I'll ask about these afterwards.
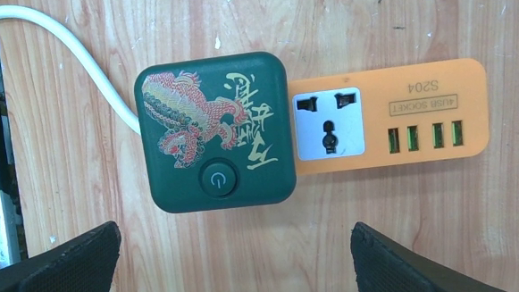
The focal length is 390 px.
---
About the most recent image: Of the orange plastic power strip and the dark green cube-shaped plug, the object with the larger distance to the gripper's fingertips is the orange plastic power strip.
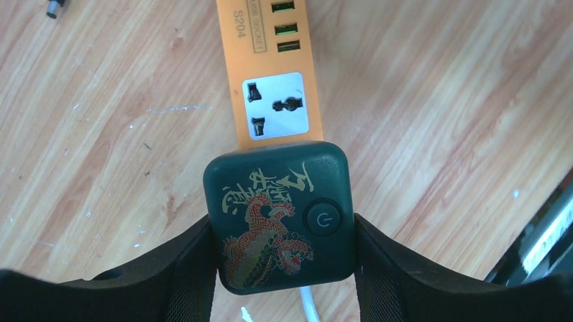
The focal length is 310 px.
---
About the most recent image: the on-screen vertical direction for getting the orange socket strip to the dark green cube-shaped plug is down
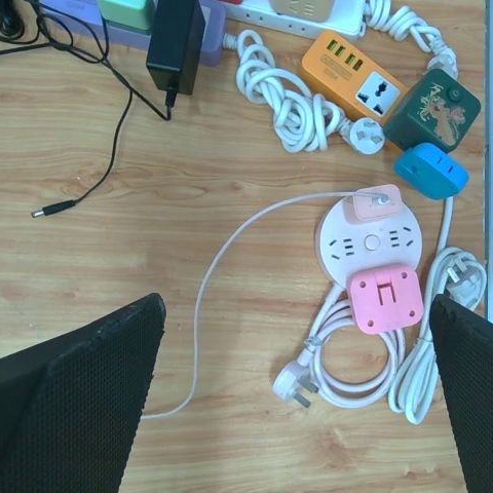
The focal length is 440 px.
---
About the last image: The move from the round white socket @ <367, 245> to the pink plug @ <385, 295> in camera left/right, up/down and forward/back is 0.01 m to the right, 0.04 m down and 0.02 m back.
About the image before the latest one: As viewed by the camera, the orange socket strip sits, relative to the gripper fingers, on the left.
